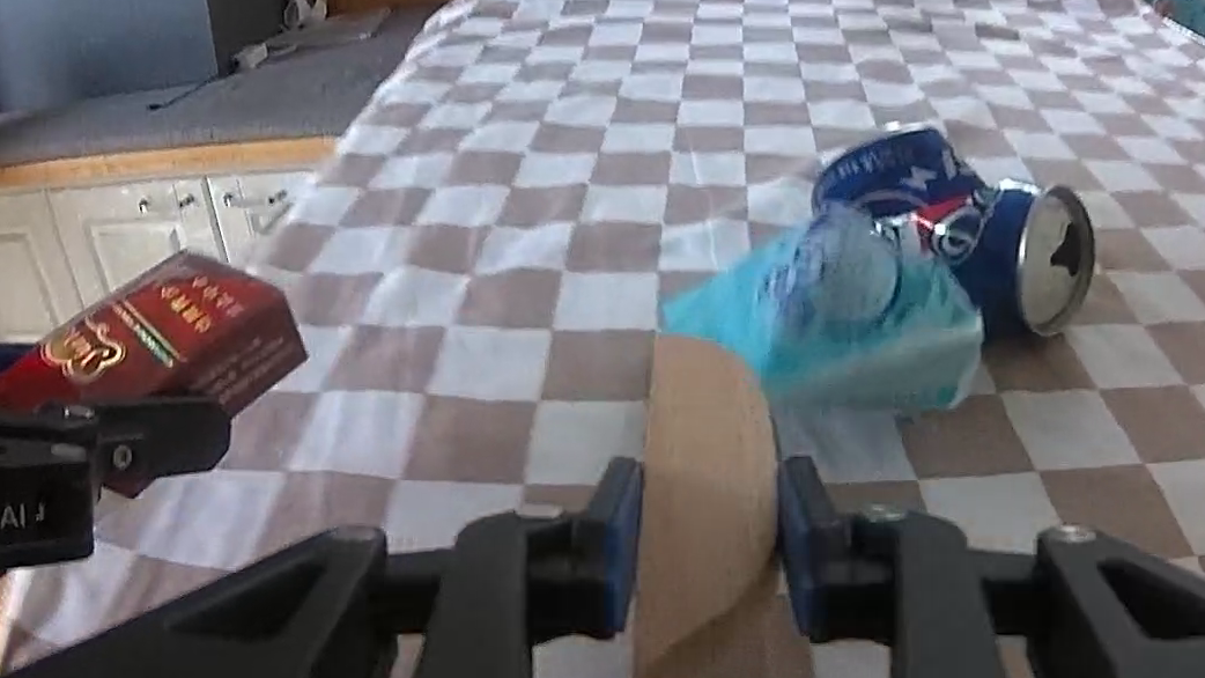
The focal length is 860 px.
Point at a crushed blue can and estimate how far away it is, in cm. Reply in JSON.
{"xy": [901, 175], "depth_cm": 33.1}
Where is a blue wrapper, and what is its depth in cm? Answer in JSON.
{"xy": [843, 316], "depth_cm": 23.2}
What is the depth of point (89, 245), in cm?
116.4
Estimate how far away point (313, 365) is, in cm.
28.2
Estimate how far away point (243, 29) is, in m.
1.309
